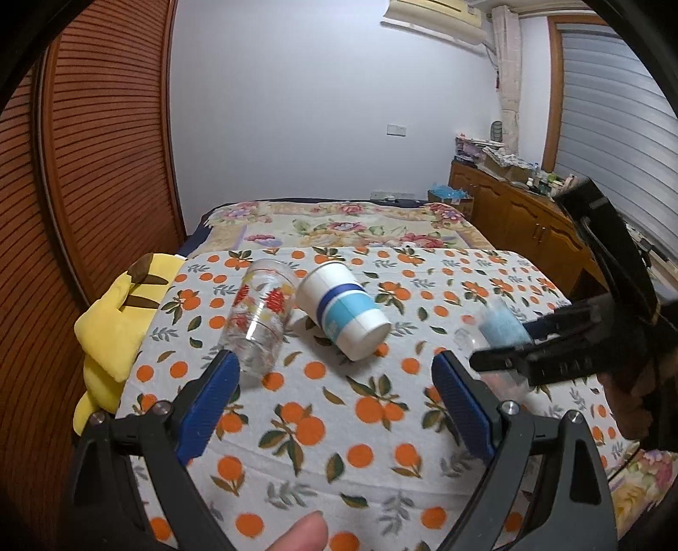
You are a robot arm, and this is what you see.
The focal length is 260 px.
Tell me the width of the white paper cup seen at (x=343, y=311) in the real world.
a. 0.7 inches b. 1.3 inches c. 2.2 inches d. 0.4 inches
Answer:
c
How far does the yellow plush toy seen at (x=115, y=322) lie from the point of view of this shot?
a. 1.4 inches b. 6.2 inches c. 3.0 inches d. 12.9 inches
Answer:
d
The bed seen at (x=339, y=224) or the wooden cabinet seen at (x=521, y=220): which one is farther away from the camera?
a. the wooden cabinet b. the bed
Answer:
a
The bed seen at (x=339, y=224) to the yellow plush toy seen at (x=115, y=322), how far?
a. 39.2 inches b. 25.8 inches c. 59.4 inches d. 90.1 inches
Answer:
a
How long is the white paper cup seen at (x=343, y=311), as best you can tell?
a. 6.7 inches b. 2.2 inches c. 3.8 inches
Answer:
c
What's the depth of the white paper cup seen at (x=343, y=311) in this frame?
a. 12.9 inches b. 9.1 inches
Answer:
b
